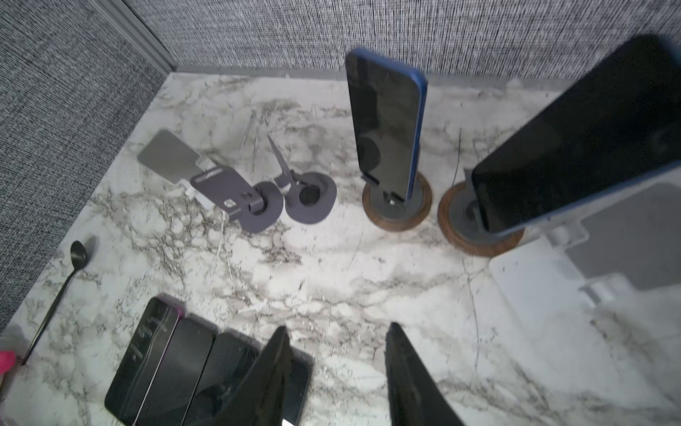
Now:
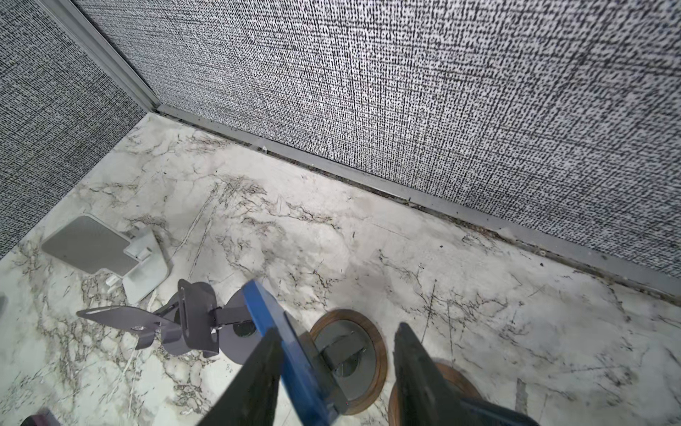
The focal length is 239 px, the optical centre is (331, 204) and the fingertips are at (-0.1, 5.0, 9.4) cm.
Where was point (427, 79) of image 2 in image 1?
out of view
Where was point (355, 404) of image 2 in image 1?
[413, 218]
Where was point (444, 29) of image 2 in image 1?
out of view
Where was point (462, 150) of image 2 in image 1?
[471, 12]
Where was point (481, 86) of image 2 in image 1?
out of view
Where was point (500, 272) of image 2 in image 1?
[513, 109]
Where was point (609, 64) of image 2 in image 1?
out of view
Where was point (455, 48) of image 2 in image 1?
out of view
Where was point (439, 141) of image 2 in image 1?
[450, 10]
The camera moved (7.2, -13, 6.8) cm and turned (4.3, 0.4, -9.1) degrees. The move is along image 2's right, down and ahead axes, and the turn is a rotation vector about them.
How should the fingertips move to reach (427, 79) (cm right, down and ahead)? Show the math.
In image 1: out of view, so can't triangulate
Depth by eye ≈ 24.0 cm
Right of the camera ≈ 9.7 cm
Down from the camera ≈ -11.8 cm
Offset = (right, down, depth) - fingertips = (9.7, -11.8, 24.0) - (-0.1, 5.0, 9.4) = (9.8, -16.8, 14.6) cm
Between the fingers? no
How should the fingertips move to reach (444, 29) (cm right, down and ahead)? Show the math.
In image 1: out of view, so can't triangulate
Depth by eye ≈ 20.0 cm
Right of the camera ≈ 9.5 cm
Down from the camera ≈ -13.7 cm
Offset = (right, down, depth) - fingertips = (9.5, -13.7, 20.0) - (-0.1, 5.0, 9.4) = (9.6, -18.7, 10.6) cm
Between the fingers? no
